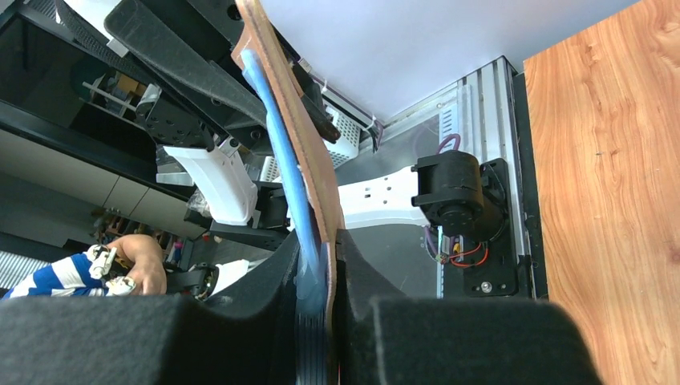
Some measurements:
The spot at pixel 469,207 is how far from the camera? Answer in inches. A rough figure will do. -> 15
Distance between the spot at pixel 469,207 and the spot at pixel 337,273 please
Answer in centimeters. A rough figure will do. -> 32
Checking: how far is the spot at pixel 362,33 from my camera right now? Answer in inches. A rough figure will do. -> 24
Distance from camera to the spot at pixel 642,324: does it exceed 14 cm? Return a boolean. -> true
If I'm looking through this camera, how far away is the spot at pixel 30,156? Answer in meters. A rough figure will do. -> 3.35
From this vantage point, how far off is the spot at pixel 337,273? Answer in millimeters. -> 97
